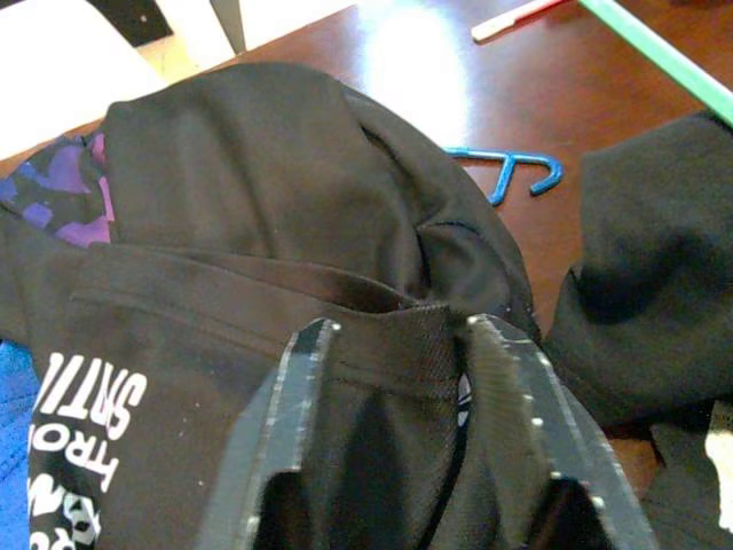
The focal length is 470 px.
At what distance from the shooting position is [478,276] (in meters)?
0.166

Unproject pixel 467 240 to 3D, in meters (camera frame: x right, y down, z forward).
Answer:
(0.036, -0.012, 0.172)

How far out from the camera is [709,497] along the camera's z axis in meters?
0.155

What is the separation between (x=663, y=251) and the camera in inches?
6.79

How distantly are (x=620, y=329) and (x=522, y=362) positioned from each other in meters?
0.125

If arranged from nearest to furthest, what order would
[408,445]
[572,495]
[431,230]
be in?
1. [572,495]
2. [408,445]
3. [431,230]

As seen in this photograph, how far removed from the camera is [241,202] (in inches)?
7.23

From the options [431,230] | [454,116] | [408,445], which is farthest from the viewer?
[454,116]

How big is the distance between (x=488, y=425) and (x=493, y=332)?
0.060ft

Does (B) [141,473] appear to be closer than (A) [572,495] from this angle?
No

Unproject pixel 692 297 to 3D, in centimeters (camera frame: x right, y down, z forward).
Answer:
(11.7, 0.9, 16.9)

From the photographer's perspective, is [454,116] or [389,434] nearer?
[389,434]

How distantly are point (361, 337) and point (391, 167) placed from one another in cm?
8.2

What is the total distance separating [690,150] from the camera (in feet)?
0.588

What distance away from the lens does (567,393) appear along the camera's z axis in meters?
0.078

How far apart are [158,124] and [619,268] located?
203 millimetres

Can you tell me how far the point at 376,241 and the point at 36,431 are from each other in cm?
12.6

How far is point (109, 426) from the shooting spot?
0.478 feet

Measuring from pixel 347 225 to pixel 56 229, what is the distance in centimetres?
12.0

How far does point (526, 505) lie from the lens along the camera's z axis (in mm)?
69

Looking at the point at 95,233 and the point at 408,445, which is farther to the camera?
the point at 95,233

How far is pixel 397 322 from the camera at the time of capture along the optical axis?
0.129 m

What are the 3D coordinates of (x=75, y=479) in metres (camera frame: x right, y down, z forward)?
(-0.089, 0.062, 0.140)
